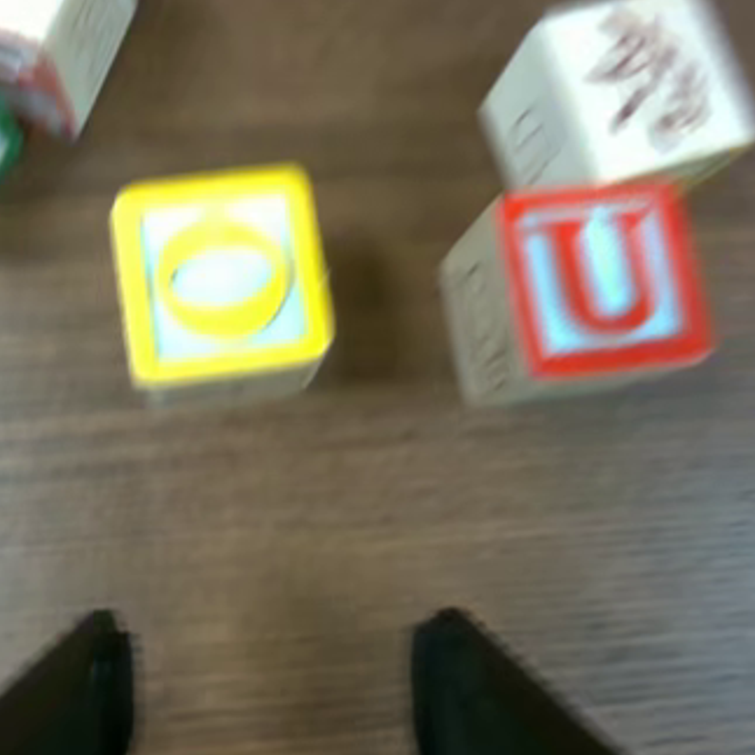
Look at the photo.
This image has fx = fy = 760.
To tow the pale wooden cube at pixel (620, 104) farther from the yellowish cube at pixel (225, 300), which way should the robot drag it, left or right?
right
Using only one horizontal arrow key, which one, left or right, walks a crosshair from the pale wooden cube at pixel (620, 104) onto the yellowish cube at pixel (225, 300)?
left
